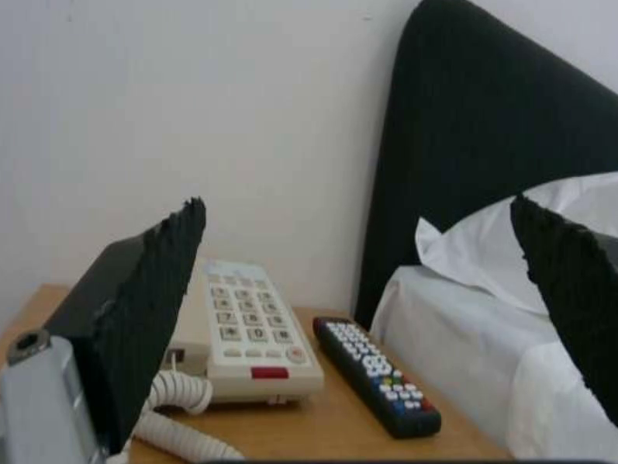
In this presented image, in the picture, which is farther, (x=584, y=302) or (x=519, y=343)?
(x=519, y=343)

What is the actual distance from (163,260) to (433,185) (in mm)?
563

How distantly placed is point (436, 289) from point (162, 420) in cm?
36.8

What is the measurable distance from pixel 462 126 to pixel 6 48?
605 mm

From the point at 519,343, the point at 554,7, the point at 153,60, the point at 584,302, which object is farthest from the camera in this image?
the point at 554,7

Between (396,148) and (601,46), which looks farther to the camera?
(601,46)

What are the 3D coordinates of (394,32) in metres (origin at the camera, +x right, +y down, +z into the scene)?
(0.140, -0.244, 0.606)

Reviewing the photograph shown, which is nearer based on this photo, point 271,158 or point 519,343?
point 519,343

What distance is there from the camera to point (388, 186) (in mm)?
597

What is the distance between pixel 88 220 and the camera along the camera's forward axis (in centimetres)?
47.2

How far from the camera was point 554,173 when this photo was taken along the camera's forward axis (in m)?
0.67

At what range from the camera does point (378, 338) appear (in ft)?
1.83

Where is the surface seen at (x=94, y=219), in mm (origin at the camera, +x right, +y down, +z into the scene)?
(-260, -11, 474)

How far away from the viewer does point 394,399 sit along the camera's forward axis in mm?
336

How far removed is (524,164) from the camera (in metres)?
0.64

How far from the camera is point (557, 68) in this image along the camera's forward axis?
66.5 cm

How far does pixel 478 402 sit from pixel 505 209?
11.68 inches

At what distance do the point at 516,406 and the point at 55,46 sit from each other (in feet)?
1.83

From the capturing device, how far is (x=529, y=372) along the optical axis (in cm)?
33.7

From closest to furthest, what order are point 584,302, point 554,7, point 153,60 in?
point 584,302, point 153,60, point 554,7

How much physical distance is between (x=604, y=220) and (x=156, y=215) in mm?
556

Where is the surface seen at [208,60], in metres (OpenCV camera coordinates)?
(-0.132, -0.169, 0.501)

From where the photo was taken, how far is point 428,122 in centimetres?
58.9
